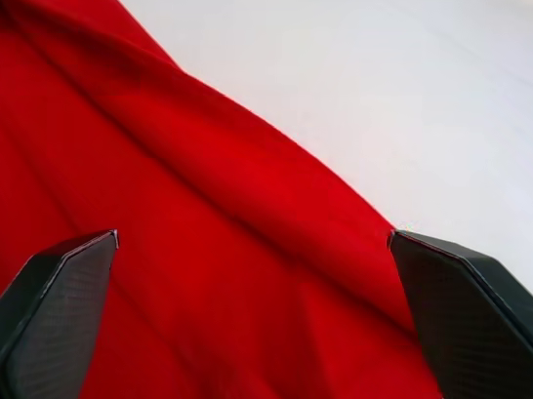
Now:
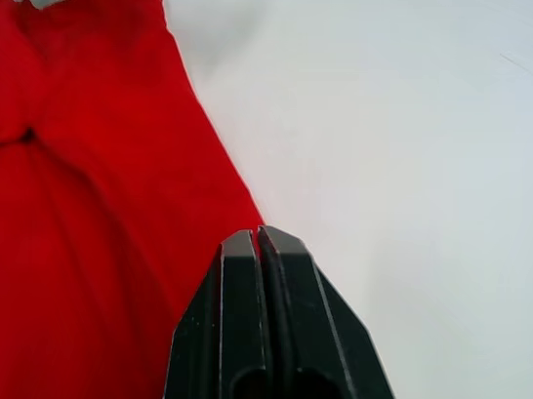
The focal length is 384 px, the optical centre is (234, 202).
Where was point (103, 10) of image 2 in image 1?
out of view
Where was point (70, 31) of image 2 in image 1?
out of view
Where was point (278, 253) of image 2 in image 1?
on the gripper
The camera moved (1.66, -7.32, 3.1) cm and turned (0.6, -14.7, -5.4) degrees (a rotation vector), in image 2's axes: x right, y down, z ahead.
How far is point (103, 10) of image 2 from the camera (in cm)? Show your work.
Same point in image 1: out of view, so can't triangulate
Depth ≈ 26.0 cm
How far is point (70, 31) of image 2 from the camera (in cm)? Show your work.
Same point in image 1: out of view, so can't triangulate
Depth ≈ 24.6 cm
